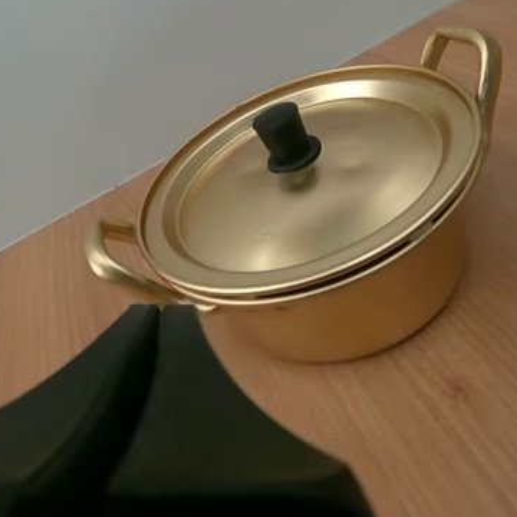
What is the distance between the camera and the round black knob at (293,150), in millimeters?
~257 mm
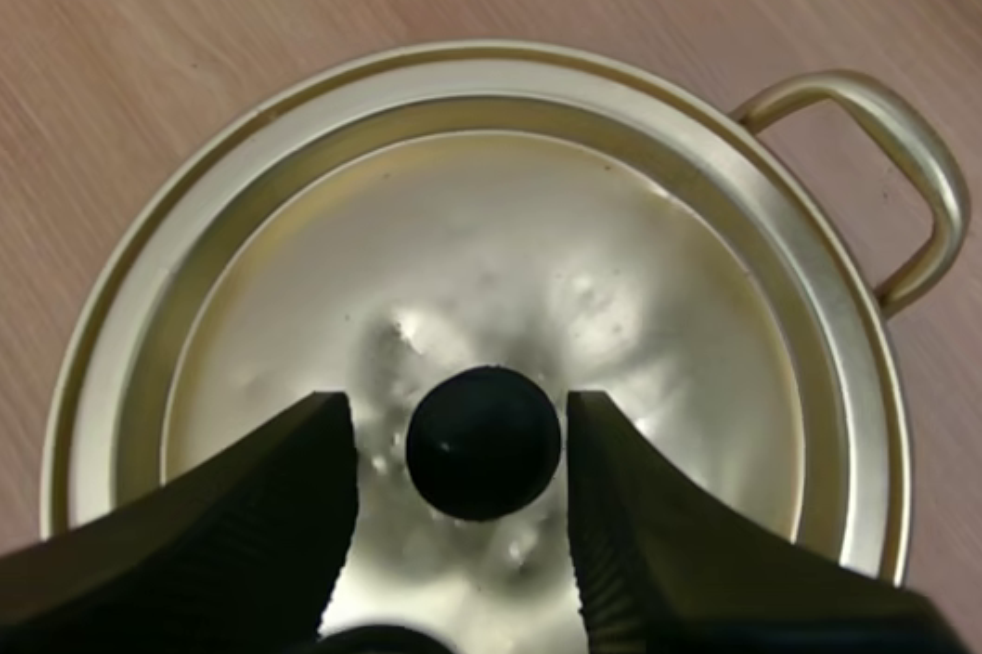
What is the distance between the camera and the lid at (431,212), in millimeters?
~162 mm
